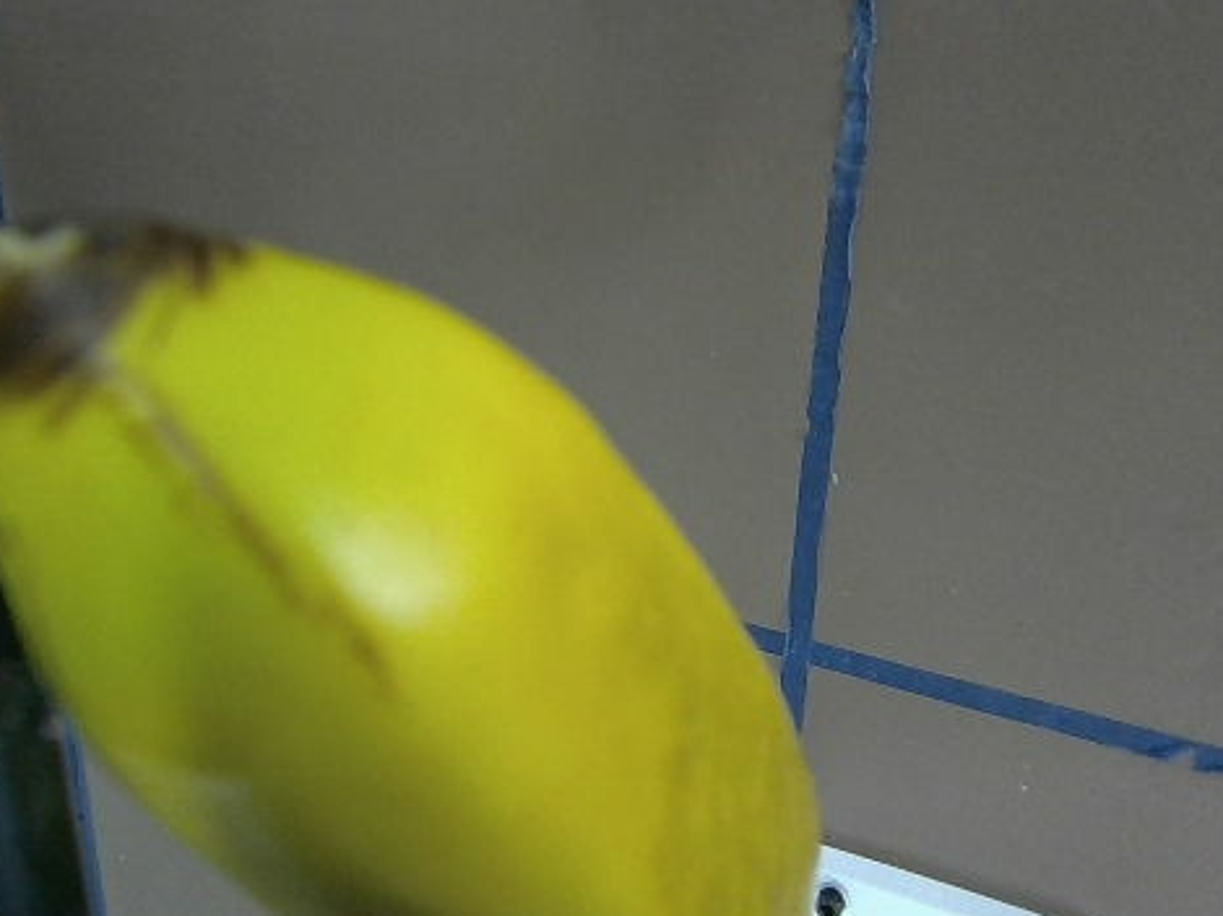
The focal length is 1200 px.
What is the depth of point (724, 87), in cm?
38.3
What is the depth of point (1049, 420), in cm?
36.8
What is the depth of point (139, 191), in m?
0.52
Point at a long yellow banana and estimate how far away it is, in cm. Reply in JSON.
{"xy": [339, 576], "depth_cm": 8.8}
